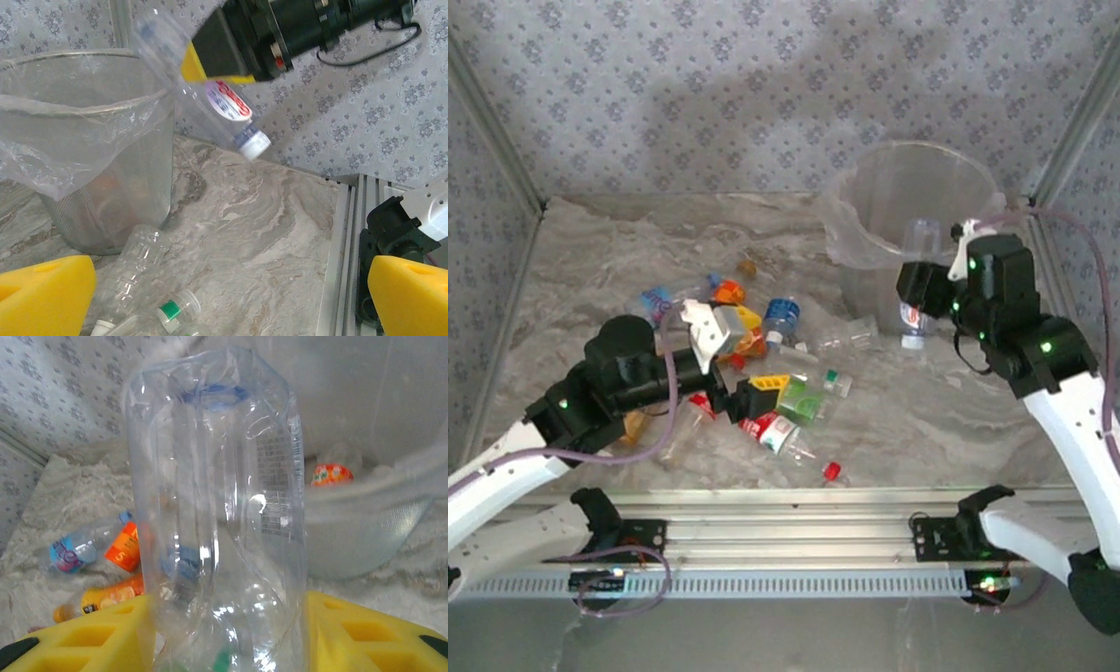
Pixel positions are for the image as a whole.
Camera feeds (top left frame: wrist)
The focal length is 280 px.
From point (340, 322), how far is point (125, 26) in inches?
33.89

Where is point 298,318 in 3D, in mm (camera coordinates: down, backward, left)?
(226, -410, -106)

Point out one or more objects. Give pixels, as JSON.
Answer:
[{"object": "clear bottle", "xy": [224, 98]}]

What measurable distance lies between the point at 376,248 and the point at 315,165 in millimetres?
358

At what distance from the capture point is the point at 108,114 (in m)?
0.309

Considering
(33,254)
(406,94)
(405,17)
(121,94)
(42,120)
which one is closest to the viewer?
(405,17)

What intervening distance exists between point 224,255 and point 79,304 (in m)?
0.424

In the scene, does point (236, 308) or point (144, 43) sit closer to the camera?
point (144, 43)

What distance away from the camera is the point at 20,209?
54.2 centimetres

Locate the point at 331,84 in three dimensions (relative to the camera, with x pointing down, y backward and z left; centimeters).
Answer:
(-20.2, -65.0, -24.8)

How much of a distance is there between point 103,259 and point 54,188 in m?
0.192

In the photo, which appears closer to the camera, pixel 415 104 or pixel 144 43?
pixel 144 43

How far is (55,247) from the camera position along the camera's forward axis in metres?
0.478

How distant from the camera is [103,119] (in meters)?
0.309

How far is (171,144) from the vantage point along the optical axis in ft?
1.528

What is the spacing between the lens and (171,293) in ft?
1.403

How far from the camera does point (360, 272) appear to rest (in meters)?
0.477

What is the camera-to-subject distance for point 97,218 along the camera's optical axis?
41.9 cm
